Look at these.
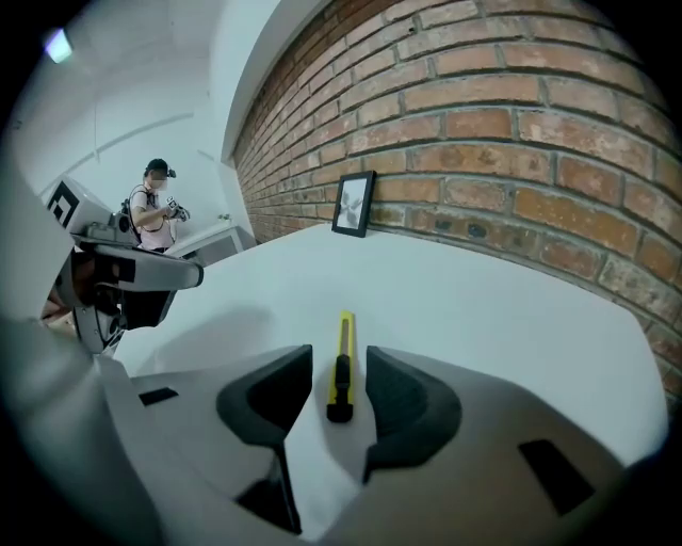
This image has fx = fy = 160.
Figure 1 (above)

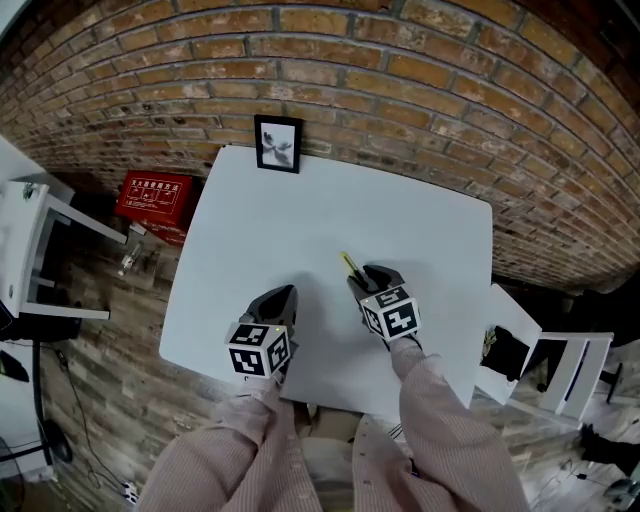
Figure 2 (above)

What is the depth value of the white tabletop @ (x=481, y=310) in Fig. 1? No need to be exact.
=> Around 14 centimeters.
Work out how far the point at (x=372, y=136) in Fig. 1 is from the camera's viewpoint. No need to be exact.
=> It's about 28 centimeters away.
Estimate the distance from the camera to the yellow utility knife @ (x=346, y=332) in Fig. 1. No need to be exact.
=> It's roughly 15 centimeters from the lens.
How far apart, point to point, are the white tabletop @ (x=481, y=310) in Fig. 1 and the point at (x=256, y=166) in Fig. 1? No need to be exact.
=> approx 125 centimeters
